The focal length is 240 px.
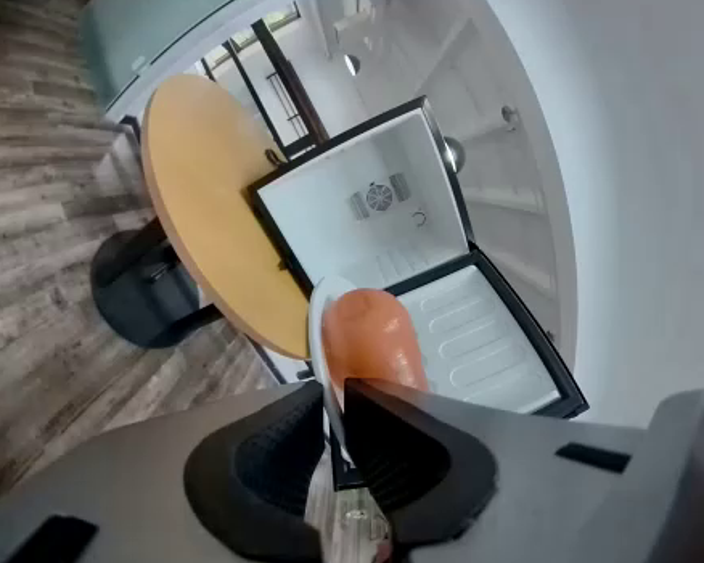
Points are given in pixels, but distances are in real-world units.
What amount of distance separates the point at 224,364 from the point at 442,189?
128.1 centimetres

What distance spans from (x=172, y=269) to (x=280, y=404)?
1287 millimetres

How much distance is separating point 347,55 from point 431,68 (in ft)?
4.93

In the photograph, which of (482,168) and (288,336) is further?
(482,168)

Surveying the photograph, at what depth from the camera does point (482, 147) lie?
10.312 feet

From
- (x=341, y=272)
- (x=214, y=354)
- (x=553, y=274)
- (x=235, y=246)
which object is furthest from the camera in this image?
(x=553, y=274)

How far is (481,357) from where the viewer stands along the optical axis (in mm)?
440

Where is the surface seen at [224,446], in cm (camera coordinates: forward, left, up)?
(5.6, 3.4, -4.7)

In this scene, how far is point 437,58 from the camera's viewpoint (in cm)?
285.7

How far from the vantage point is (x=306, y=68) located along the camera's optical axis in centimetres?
336.8

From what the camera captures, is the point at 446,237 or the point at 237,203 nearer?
the point at 237,203

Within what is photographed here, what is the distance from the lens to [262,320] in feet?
1.46

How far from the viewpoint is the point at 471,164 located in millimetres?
3595

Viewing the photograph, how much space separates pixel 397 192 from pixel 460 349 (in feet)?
1.65

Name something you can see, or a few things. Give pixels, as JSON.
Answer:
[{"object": "plate", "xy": [319, 308]}]

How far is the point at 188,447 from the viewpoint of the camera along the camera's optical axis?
5.2cm

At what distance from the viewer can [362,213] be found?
76.6 cm

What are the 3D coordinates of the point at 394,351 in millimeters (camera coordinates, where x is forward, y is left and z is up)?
(112, -20, -33)
